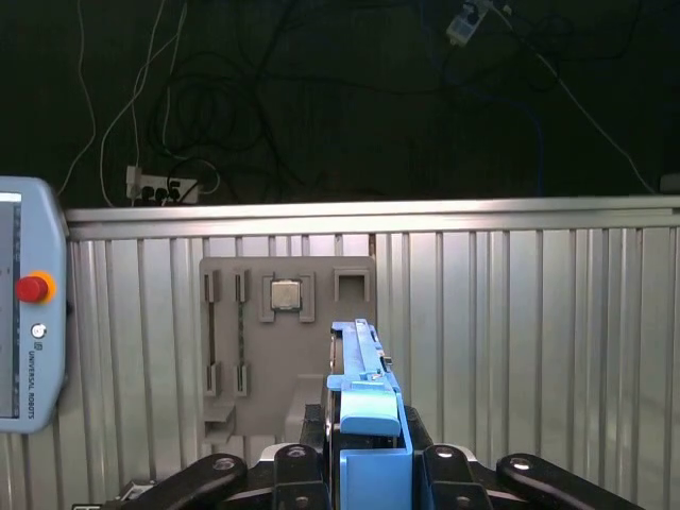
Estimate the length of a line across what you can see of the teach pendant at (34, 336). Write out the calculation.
Physical span ≈ 29.4 cm
Edge pixels: (34, 177), (34, 431)
Span in pixels = 431 - 177 = 254 px
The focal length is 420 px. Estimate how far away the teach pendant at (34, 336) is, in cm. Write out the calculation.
Depth = focal length × physical span / span in pixels = 420 × 29.4 / 254 = 48.6 cm
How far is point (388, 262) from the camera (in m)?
0.50
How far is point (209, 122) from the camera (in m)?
1.33
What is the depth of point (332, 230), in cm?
50.3
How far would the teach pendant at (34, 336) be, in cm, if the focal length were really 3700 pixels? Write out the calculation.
Depth = focal length × physical span / span in pixels = 3700 × 29.4 / 254 = 428.3 cm
